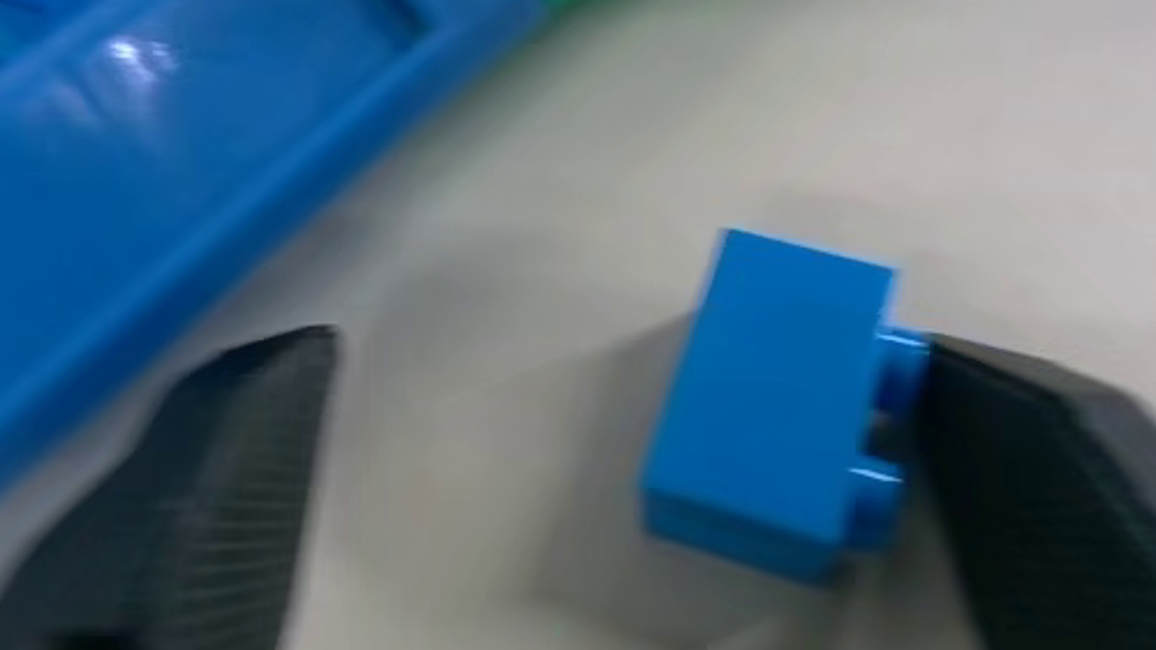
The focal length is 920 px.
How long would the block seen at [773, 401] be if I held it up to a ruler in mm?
33 millimeters
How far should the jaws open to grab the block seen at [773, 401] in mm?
20 millimeters
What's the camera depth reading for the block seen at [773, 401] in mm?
89 millimeters
